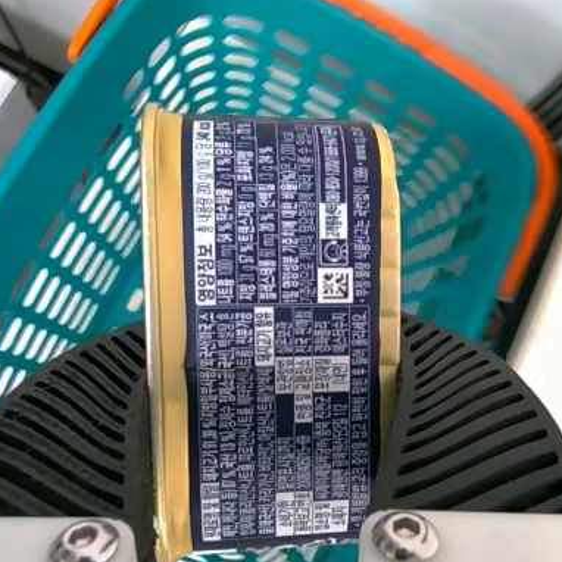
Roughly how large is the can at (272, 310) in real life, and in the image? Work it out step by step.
Actual size ≈ 8.3 cm
Opposite edges: (267, 117), (280, 545)
Size in the image = √((280 − 267)² + (545 − 117)²) = 428 px
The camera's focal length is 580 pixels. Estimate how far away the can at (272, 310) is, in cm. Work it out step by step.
Distance = focal length × actual size ÷ size in the image = 580 × 8.3 ÷ 428 = 11.2 cm
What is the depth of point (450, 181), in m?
0.43
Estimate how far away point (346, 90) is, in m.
0.42
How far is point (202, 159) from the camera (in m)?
0.10
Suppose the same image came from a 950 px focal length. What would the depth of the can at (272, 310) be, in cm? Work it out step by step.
Distance = focal length × actual size ÷ size in the image = 950 × 8.3 ÷ 428 = 18.4 cm
